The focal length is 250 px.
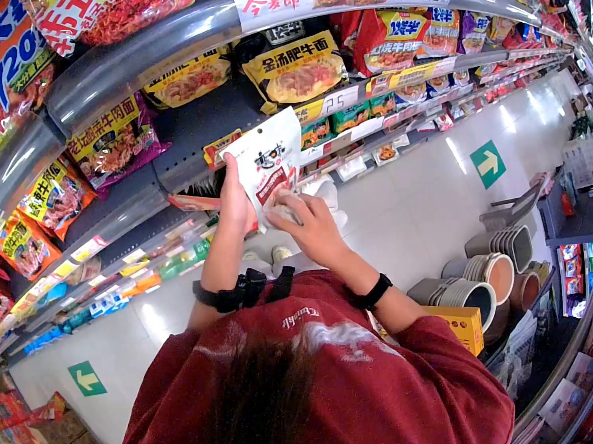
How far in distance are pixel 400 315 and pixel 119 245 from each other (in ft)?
2.281

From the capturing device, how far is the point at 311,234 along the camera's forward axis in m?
0.369

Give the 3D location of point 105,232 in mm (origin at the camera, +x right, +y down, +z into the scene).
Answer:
(-338, 22, 341)

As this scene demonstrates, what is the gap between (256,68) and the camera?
308 mm

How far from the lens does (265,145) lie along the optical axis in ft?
1.068

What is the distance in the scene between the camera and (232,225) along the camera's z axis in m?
0.305

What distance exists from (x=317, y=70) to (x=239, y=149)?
18.3 cm

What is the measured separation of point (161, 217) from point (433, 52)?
0.797 m

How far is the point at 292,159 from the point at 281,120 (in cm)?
7.2

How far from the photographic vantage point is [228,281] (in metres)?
0.323

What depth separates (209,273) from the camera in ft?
1.022

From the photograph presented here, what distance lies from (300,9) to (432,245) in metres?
1.560

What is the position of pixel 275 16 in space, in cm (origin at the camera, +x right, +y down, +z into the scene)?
(-1.6, -17.5, 15.4)

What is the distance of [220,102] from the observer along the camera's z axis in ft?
1.205

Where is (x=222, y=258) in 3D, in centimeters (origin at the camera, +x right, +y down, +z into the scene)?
(-9.6, 4.8, 31.0)

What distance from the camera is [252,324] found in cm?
30.0

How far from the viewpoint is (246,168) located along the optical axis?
12.42 inches
